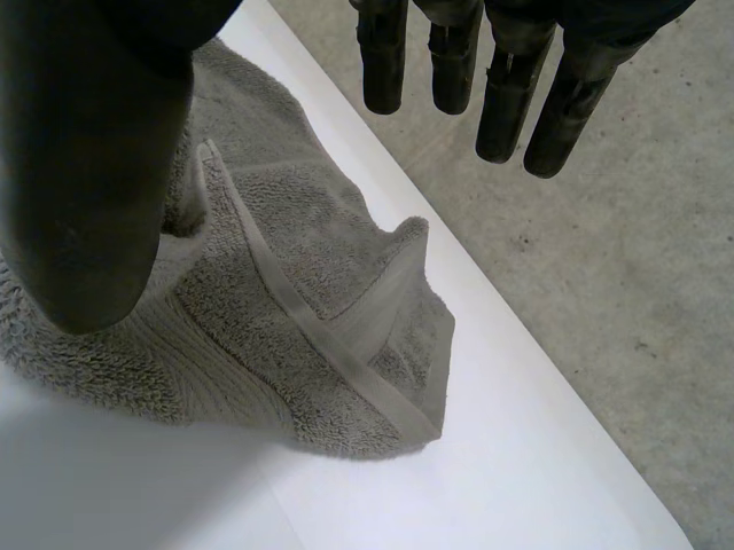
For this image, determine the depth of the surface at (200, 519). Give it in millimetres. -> Roughly 158 mm
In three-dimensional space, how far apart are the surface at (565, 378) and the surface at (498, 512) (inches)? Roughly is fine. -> Roughly 15 in
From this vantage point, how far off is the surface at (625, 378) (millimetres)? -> Roughly 601 mm
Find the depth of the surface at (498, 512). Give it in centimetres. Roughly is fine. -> Roughly 30 cm
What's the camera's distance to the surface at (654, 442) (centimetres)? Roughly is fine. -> Roughly 59 cm
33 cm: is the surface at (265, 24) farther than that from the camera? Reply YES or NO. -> YES
